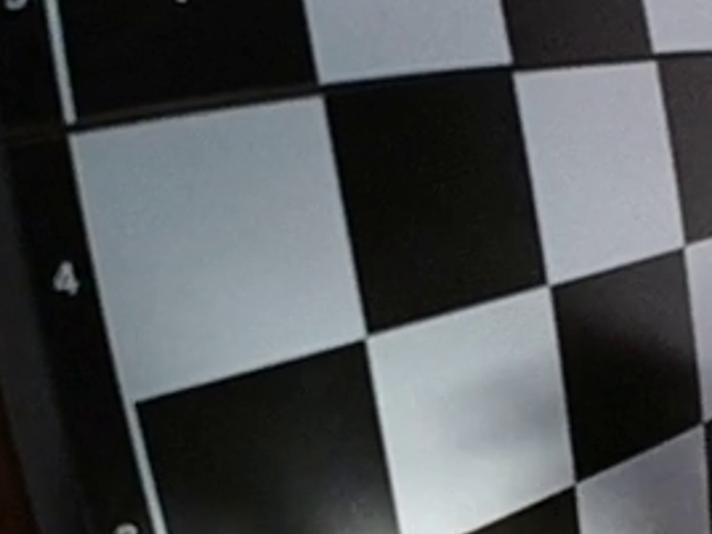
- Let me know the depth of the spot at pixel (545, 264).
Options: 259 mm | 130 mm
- 130 mm
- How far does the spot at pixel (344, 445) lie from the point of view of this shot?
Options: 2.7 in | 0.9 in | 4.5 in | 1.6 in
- 4.5 in
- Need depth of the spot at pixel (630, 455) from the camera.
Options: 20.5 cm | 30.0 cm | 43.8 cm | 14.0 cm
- 14.0 cm
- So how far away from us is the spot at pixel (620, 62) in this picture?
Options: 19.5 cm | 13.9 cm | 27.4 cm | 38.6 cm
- 13.9 cm
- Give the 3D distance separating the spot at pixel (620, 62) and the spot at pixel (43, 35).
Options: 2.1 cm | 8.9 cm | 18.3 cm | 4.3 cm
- 8.9 cm
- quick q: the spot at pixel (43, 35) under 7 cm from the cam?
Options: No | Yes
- No
